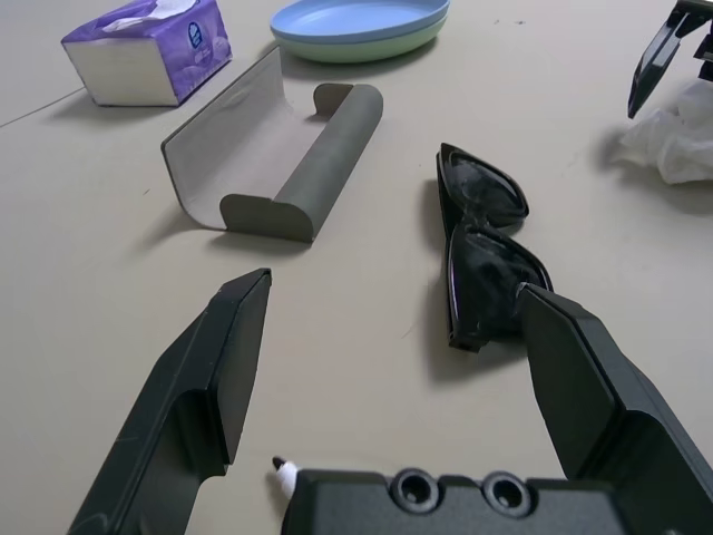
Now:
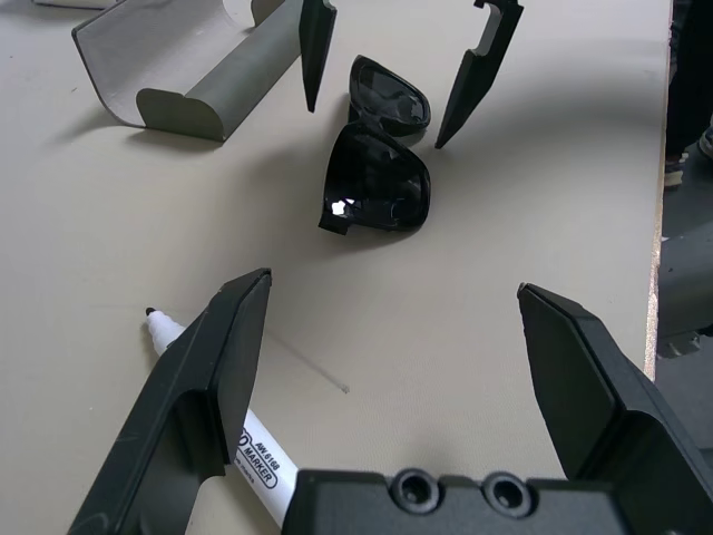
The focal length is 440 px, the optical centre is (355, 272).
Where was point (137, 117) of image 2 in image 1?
[218, 220]
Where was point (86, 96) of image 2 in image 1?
[160, 198]
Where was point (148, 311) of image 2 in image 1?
[277, 463]
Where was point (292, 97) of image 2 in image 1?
[372, 188]
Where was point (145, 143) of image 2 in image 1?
[229, 247]
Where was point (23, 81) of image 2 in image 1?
[96, 186]
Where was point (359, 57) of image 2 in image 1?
[443, 145]
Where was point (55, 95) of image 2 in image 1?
[128, 198]
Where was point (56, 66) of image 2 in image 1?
[125, 167]
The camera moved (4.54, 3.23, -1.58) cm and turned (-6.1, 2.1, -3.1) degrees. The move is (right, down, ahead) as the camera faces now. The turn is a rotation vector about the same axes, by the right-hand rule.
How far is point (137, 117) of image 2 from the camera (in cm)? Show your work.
In image 1: (218, 220)
Lens distortion: small
Without the rotation = (218, 220) rotated by (6.1, -2.1, 3.1) degrees = (202, 163)
Disparity in x = 202 − 137 = 65 px
Pixels from centre = 202 − 355 = -153 px
Depth = (focal length × move right − pixels from centre × move ahead) / disparity = (440 × 4.54 − (-153) × (-1.58)) / 65 = (1997.6 − 241.74) / 65 = 1755.86 / 65 = 27.0 cm
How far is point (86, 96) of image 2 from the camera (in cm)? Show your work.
In image 1: (160, 198)
Lens distortion: small
Without the rotation = (160, 198) rotated by (6.1, -2.1, 3.1) degrees = (141, 136)
Disparity in x = 141 − 86 = 55 px
Pixels from centre = 141 − 355 = -214 px
Depth = (focal length × move right − pixels from centre × move ahead) / disparity = (440 × 4.54 − (-214) × (-1.58)) / 55 = (1997.6 − 338.12) / 55 = 1659.48 / 55 = 30.2 cm
